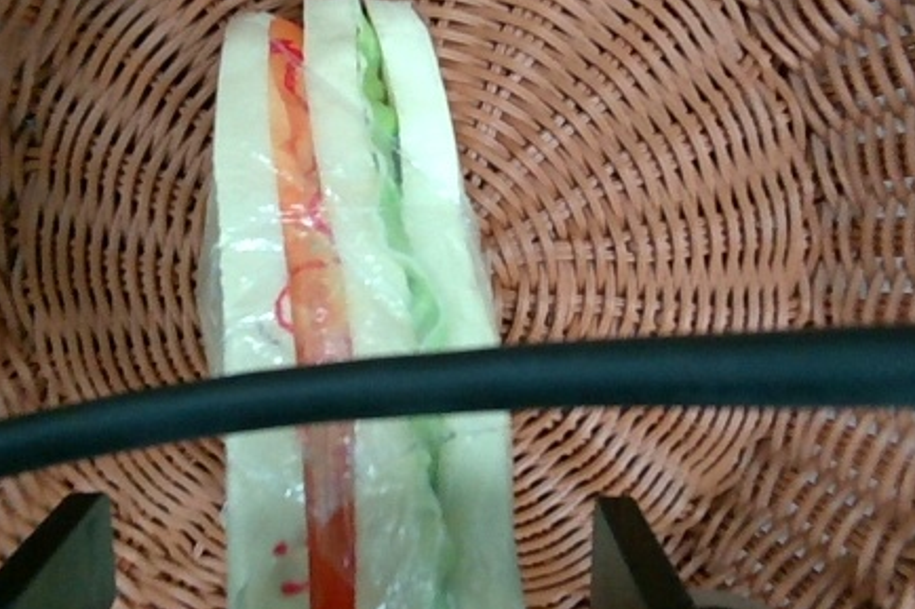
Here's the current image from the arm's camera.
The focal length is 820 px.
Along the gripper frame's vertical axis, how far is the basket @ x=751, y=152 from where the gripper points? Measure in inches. up: 2.7 in
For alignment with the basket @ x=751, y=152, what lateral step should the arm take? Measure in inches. right: 3.9 in
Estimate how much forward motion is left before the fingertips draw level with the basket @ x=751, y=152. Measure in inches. 2.3 in
